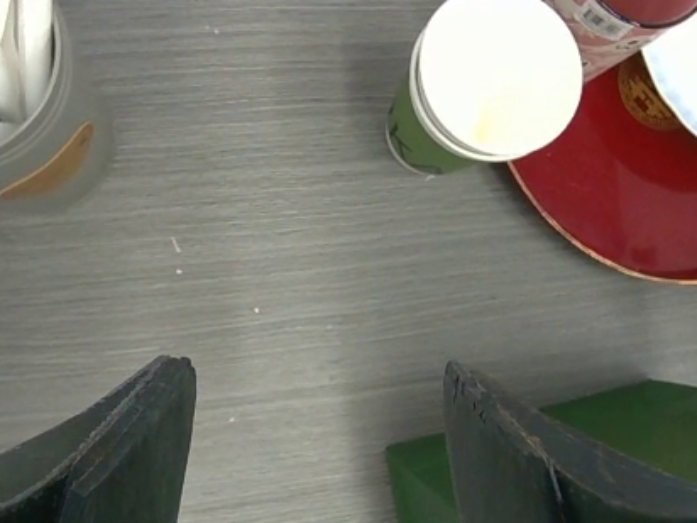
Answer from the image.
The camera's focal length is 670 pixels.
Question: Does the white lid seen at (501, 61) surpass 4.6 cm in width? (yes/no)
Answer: yes

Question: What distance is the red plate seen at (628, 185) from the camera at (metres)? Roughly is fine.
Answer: 0.48 m

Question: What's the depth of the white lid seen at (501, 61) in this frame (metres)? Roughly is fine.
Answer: 0.34 m

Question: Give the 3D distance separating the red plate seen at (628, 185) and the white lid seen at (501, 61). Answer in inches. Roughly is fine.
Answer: 8 in

